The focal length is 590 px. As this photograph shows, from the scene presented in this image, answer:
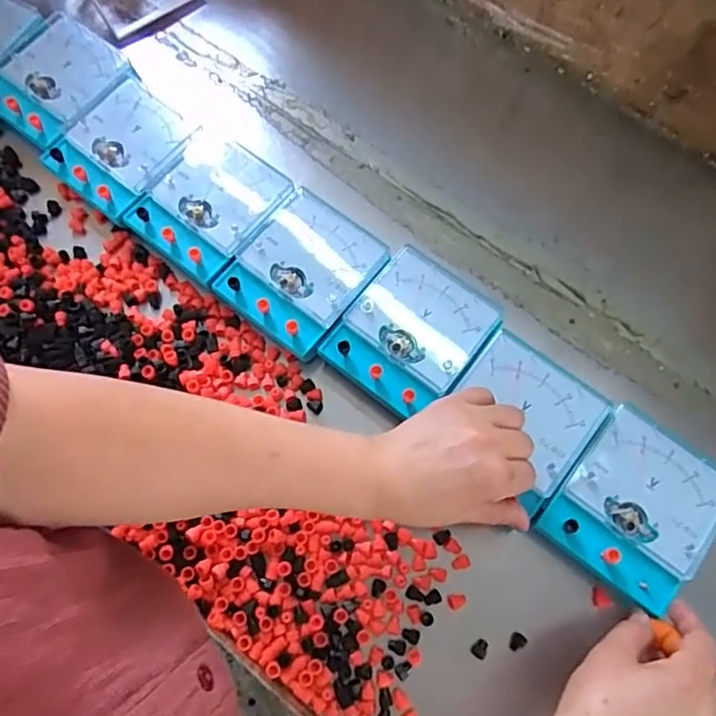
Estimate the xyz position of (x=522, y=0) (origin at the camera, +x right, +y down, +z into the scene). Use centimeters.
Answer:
(15.1, -32.9, 53.9)

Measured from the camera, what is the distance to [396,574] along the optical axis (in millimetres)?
427

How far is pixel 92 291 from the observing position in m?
0.499

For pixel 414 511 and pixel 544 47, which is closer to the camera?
pixel 414 511

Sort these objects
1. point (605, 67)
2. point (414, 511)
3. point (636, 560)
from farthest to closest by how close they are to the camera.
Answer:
point (605, 67), point (636, 560), point (414, 511)

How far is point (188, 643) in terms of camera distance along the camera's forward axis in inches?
11.29

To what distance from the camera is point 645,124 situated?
558 millimetres

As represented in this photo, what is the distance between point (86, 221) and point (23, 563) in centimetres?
38.2

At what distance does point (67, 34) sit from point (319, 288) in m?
0.372

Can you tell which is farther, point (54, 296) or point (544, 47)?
point (544, 47)

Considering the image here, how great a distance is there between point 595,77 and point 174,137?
39.4 centimetres

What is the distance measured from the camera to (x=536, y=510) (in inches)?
16.35

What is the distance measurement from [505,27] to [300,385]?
40.7 centimetres

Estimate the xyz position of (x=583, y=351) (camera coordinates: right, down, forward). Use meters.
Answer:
(0.187, -0.005, 0.486)

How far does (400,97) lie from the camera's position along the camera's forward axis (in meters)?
0.691

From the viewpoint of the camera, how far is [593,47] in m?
0.529

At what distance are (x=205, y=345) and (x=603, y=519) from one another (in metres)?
0.330

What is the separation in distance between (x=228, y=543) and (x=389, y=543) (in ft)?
0.390

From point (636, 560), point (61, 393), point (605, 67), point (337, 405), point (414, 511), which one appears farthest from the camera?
point (605, 67)

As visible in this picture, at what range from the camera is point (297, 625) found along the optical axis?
0.416 m

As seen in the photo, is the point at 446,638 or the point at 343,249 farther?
the point at 343,249

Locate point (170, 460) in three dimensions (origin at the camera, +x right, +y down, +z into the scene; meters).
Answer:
(-0.096, 0.052, 0.299)

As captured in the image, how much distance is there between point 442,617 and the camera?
16.63 inches
